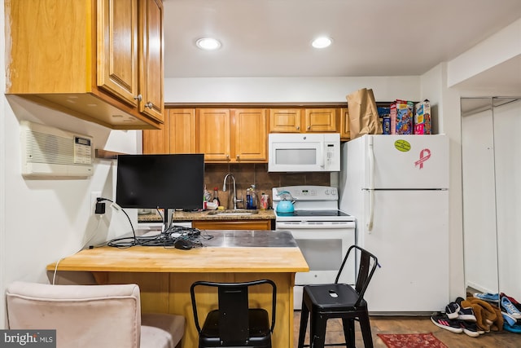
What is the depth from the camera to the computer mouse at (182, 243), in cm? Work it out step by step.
Edges: (173, 243), (193, 245)
Physical span across the line of sight ≈ 10.4 cm
Span in pixels = √((193 − 173)² + (245 − 243)²) = 20 px
Focal length ≈ 280 px
Distance from the camera = focal length × physical span ÷ span in pixels = 280 × 10.4 ÷ 20 = 145.6 cm
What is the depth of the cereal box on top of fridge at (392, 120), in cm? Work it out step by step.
Edges: (393, 102), (393, 134)
Physical span across the line of sight ≈ 32.8 cm
Span in pixels = 134 − 102 = 32 px
Distance from the camera = focal length × physical span ÷ span in pixels = 280 × 32.8 ÷ 32 = 287.0 cm
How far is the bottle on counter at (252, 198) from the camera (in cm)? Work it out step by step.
Edges: (251, 185), (251, 209)
Physical span across the line of sight ≈ 29.8 cm
Span in pixels = 209 − 185 = 24 px
Distance from the camera = focal length × physical span ÷ span in pixels = 280 × 29.8 ÷ 24 = 347.7 cm
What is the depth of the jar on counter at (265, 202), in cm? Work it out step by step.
Edges: (264, 192), (264, 209)
Physical span across the line of sight ≈ 21.0 cm
Span in pixels = 209 − 192 = 17 px
Distance from the camera = focal length × physical span ÷ span in pixels = 280 × 21.0 ÷ 17 = 345.9 cm
